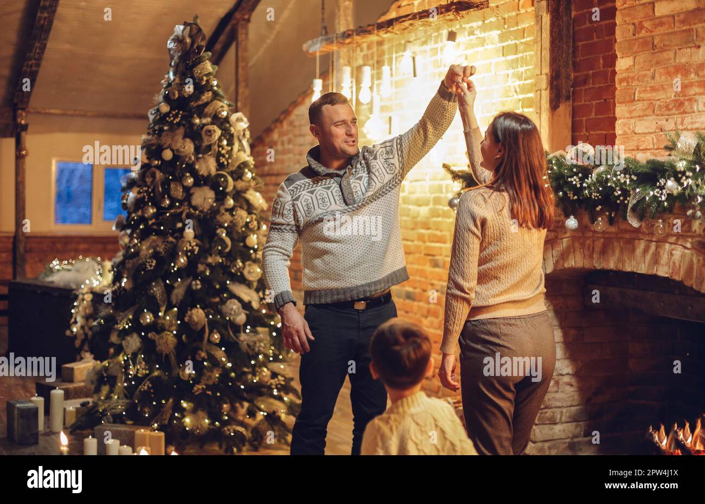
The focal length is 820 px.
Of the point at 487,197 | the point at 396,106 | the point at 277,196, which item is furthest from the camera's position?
the point at 396,106

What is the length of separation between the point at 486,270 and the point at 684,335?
2.45m

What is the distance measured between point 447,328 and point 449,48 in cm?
313

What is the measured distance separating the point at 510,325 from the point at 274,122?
639 cm

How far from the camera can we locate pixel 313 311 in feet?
9.00

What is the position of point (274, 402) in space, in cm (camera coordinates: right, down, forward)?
(-45, 86, 473)

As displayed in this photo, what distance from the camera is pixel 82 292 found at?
506 cm

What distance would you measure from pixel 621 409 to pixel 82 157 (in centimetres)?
800

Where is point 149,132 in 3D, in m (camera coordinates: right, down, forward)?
(-1.15, -0.67, 4.66)

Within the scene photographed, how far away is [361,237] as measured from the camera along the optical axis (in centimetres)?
275

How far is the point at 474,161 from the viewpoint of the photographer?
2.73 m

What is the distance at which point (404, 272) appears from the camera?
2.86 m

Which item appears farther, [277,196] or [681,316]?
[681,316]

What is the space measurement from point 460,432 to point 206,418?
8.83 feet

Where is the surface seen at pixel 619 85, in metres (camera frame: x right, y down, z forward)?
(1.32, -0.83, 4.09)

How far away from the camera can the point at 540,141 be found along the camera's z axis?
238 cm

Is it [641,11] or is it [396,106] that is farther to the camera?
[396,106]

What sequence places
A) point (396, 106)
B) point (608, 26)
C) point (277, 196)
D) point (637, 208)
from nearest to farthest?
1. point (277, 196)
2. point (637, 208)
3. point (608, 26)
4. point (396, 106)

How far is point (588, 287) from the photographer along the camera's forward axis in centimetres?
435

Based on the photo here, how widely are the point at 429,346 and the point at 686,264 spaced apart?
177cm

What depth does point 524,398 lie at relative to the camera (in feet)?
8.11

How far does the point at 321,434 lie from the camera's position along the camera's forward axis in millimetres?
2744

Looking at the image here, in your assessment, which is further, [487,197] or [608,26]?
[608,26]
